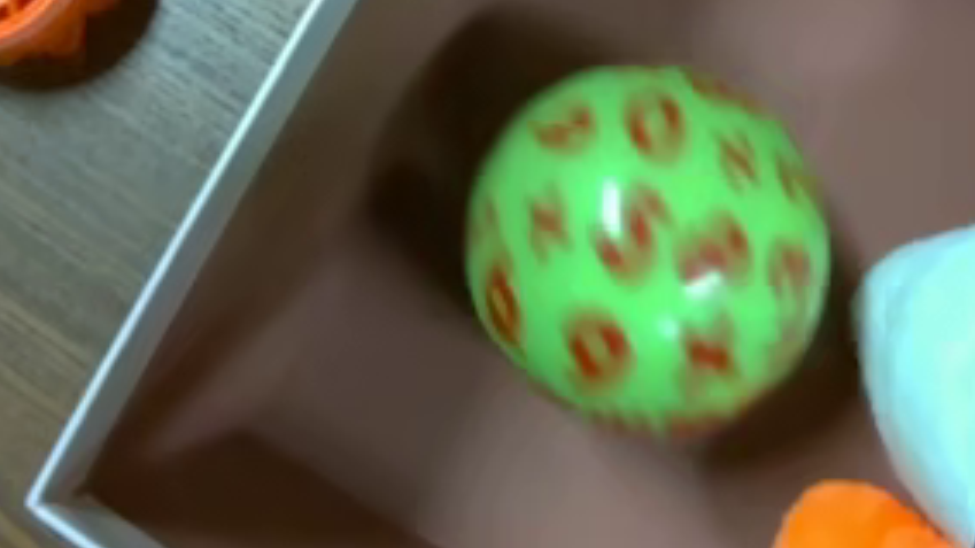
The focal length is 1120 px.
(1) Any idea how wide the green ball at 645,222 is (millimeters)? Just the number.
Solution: 61
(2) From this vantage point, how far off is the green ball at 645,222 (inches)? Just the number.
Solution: 7.0
